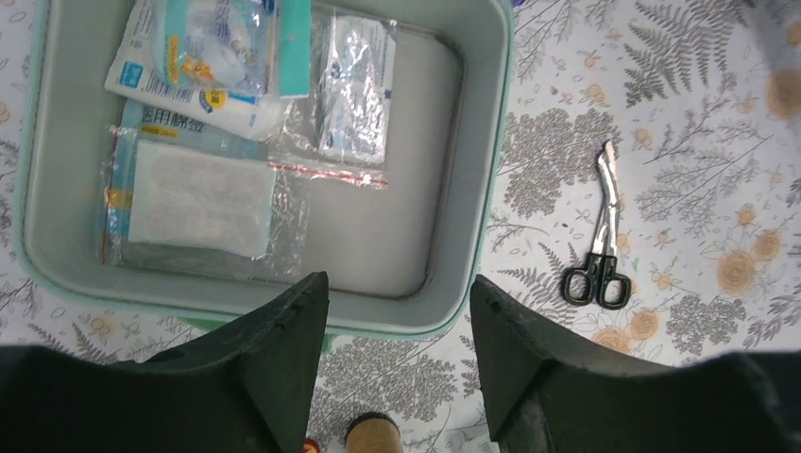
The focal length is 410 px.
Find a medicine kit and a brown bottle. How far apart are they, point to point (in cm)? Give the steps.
Medicine kit: at (378, 241), depth ≈ 31.5 cm
Brown bottle: at (370, 436), depth ≈ 30.0 cm
Offset in the image plane ≈ 14.5 cm
Depth offset = 31.5 - 30.0 = 1.5 cm
Straight-line distance = √(offset in the image plane² + depth offset²) = √(14.5² + 1.5²) = 14.6 cm
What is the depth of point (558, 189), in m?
0.346
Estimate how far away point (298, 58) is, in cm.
25.4
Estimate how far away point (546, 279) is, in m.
0.349
